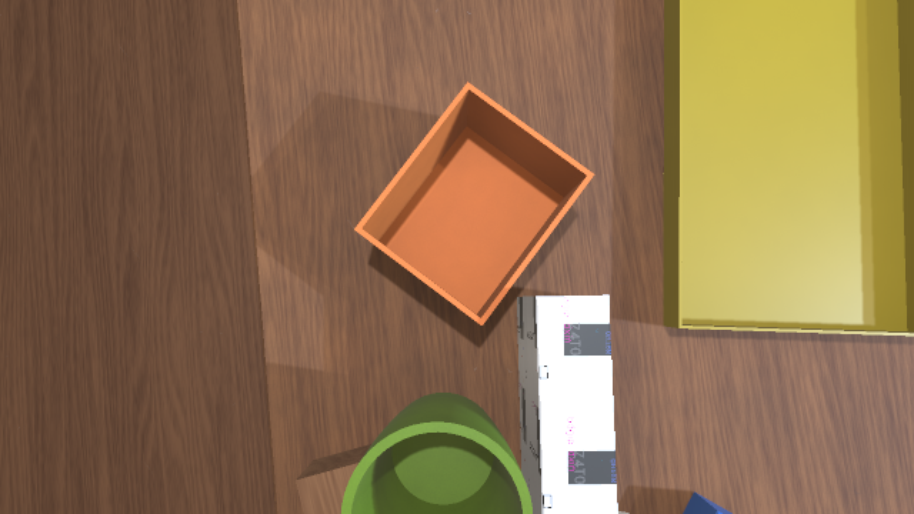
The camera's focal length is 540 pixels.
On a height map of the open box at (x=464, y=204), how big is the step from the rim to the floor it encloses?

approx. 6.0cm

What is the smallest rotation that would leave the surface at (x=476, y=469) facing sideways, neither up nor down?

approx. 90 degrees

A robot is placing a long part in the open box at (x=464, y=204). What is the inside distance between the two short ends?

approx. 9.1cm

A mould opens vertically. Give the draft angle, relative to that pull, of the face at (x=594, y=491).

approx. 90 degrees

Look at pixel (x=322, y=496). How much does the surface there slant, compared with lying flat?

approx. 0 degrees

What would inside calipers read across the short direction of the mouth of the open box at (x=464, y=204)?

approx. 7.6cm

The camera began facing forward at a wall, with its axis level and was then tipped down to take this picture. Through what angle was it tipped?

approx. 86 degrees

